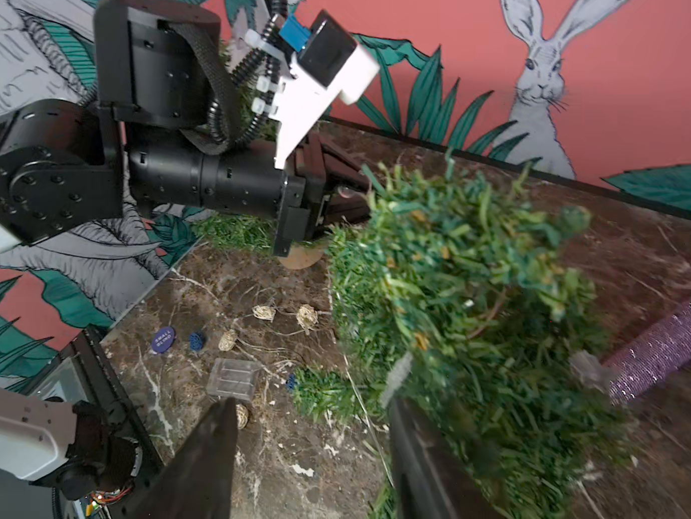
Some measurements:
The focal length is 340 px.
Operator: Looking at this frame, how far are the fingertips from the glittery purple microphone in millimetres? Reply in plain English.
Robot: Something like 445 mm.
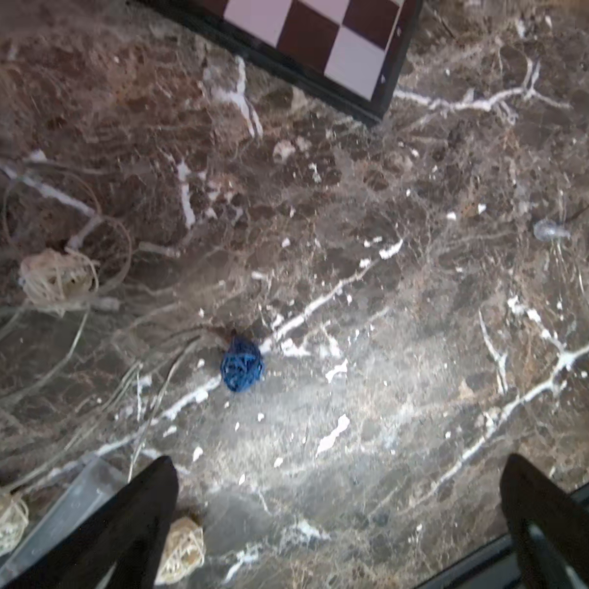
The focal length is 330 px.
Operator: Looking at this frame, how far are the fingertips from the chessboard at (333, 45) in millimetres? Reply in plain English.
Robot: Something like 223 mm.
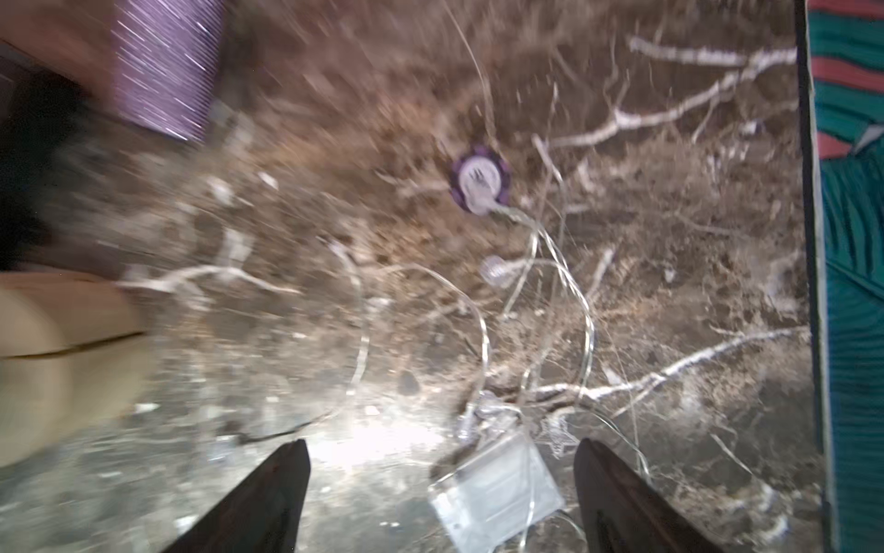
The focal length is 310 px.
Operator: Looking at this frame, how far are the fingertips from the purple poker chip at (480, 171) in millimetres? Reply in plain English.
Robot: Something like 166 mm.
